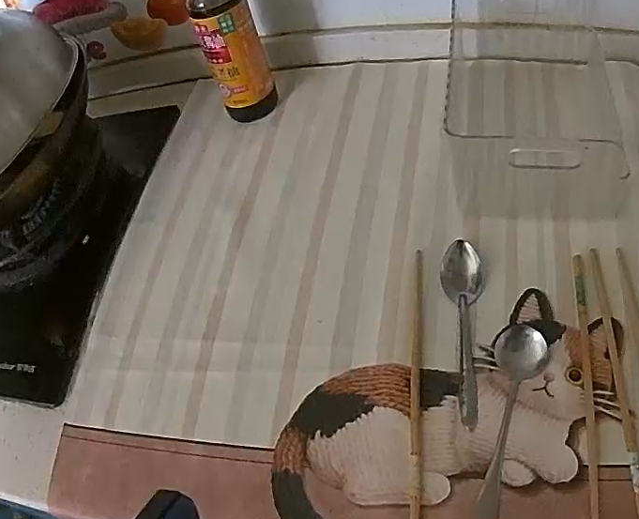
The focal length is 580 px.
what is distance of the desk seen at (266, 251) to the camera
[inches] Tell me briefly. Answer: The z-distance from the camera to the desk seen at (266, 251) is 21.3 in.
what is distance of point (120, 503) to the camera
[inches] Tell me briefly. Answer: The z-distance from the camera to point (120, 503) is 17.1 in.
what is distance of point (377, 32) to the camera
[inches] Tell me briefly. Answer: The z-distance from the camera to point (377, 32) is 25.4 in.
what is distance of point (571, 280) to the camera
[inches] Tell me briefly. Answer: The z-distance from the camera to point (571, 280) is 17.8 in.
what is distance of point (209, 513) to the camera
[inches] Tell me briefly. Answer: The z-distance from the camera to point (209, 513) is 16.3 in.
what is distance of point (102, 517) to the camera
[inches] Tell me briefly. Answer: The z-distance from the camera to point (102, 517) is 17.0 in.
